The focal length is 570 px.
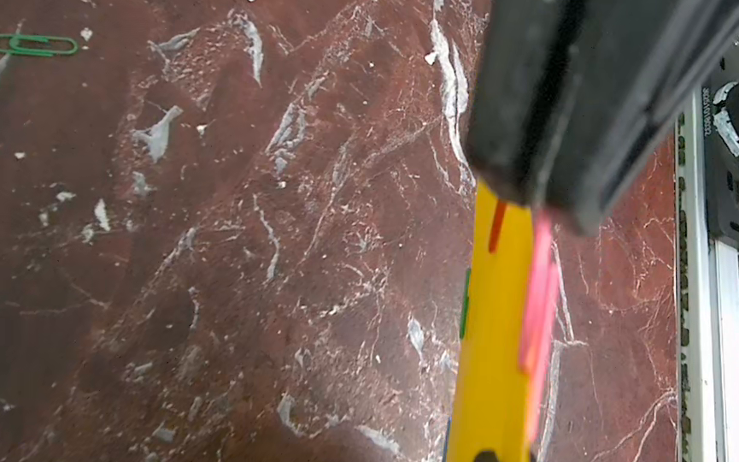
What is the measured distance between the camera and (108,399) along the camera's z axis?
0.245 m

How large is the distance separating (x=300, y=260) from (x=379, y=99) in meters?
0.094

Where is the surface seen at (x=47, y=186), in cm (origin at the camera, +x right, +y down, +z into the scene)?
(-12.0, -1.9, 25.7)

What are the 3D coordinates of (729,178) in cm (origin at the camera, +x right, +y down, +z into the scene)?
(26.6, -3.4, 38.0)

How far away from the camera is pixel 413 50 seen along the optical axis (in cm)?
33.3

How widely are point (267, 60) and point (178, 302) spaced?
11.6cm

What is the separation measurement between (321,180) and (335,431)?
0.105 meters

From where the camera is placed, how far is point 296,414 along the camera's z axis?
0.262 metres

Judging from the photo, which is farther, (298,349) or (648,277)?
(648,277)

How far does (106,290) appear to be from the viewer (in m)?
0.254

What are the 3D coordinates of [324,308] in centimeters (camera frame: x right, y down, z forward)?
(-1.7, 3.1, 27.7)

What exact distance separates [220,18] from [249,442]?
183mm

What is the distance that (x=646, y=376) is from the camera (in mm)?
323

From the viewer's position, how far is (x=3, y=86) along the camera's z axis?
0.262 meters

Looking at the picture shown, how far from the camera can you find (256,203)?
0.280 metres

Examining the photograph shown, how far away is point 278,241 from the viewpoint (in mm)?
278

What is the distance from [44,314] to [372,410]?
0.421ft

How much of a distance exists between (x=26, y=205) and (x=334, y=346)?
128 mm

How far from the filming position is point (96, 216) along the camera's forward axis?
0.259m

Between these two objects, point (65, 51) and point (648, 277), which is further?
point (648, 277)
